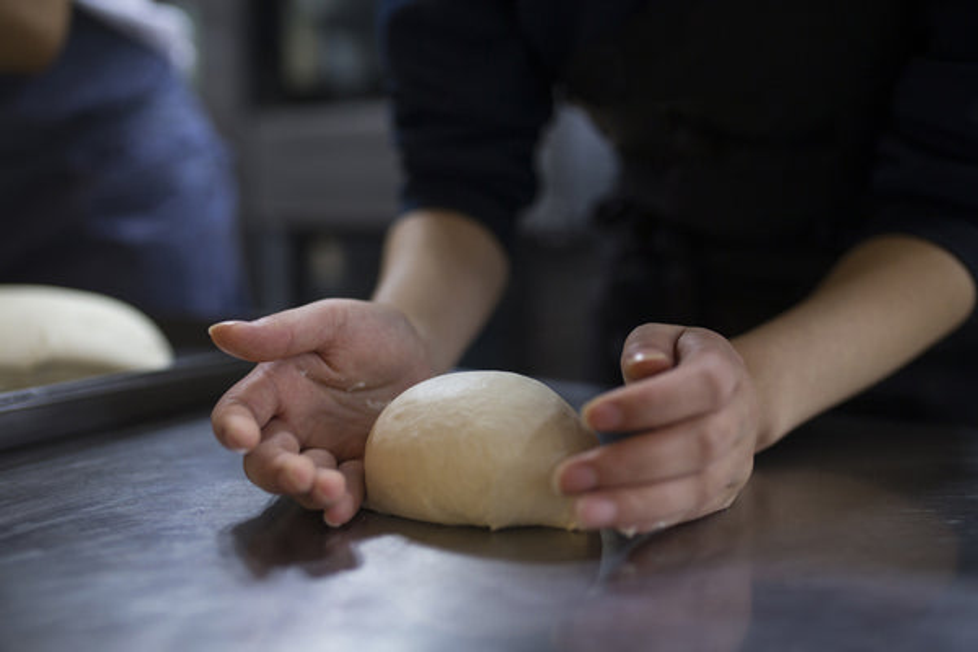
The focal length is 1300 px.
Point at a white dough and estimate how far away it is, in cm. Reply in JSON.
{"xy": [475, 452], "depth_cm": 67.1}
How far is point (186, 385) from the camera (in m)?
0.895
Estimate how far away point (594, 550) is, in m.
0.635
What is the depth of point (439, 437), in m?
0.682
